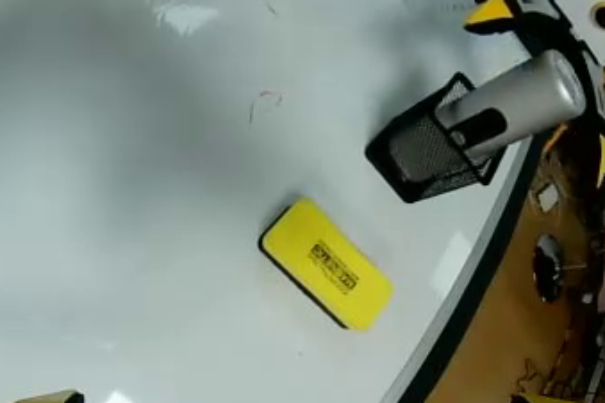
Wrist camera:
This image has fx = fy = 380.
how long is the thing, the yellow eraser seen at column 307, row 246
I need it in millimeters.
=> 111
